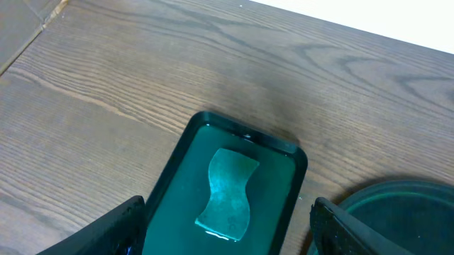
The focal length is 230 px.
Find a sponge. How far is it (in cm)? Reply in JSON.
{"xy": [228, 190], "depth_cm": 32.6}
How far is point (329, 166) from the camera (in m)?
0.370
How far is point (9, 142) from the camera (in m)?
0.389
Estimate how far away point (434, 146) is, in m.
0.382
